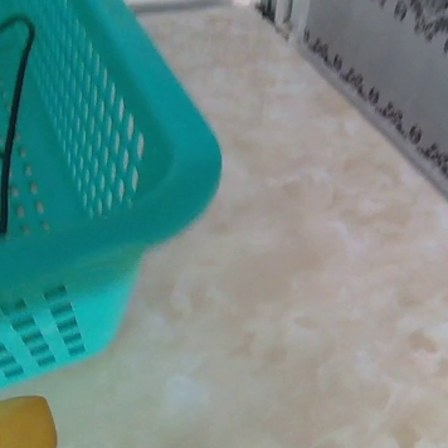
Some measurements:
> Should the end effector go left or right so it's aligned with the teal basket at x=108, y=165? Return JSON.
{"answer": "left"}
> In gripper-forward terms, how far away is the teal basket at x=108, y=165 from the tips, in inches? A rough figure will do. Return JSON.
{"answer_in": 5}
